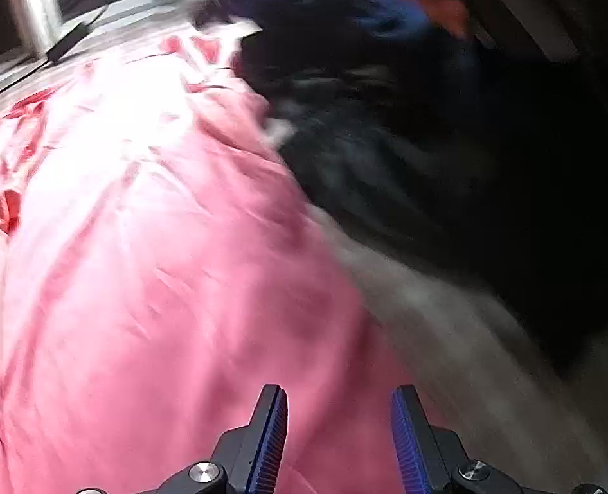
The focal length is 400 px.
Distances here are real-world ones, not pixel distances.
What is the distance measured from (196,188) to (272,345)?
0.121 metres

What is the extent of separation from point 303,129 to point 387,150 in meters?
0.063

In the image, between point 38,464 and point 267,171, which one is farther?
point 267,171

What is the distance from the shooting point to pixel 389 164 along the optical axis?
24.2 cm

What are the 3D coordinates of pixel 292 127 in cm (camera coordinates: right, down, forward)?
(-1.0, -8.6, 27.6)

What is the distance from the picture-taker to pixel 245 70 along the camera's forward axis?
0.314 m

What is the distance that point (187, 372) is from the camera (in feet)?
0.609

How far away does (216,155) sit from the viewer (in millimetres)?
274

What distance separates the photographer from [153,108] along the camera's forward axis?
1.008 ft

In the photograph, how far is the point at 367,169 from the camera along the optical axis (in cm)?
24.5

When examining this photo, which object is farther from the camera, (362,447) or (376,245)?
(376,245)

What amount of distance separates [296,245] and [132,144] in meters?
0.161

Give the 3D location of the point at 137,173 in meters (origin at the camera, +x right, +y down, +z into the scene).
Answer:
(-0.120, -0.055, 0.264)

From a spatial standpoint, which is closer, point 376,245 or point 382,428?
point 382,428

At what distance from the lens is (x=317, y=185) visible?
254 mm

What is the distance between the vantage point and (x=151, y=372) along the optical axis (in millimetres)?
185

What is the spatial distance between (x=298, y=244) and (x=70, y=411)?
0.163m
